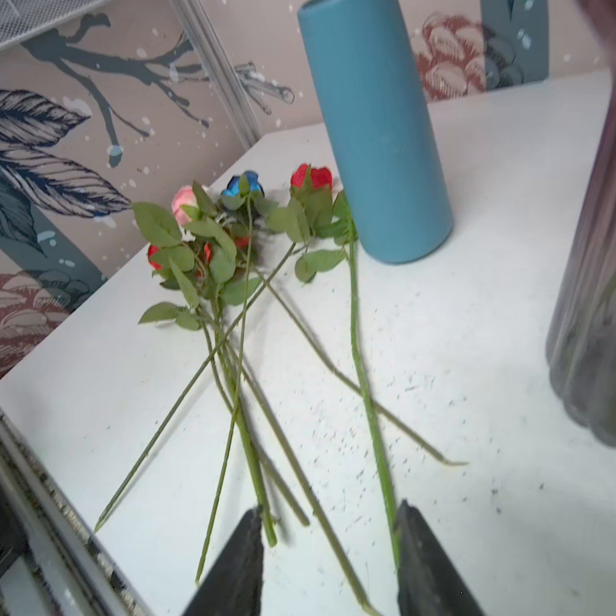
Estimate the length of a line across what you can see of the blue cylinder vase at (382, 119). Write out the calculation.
Real span ≈ 8.2 cm
Endpoints: (328, 134), (426, 108)
Apparent span = √((426 − 328)² + (134 − 108)²) = 101 px
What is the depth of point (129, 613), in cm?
26.5
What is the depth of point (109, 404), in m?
0.421
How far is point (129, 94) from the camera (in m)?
0.718
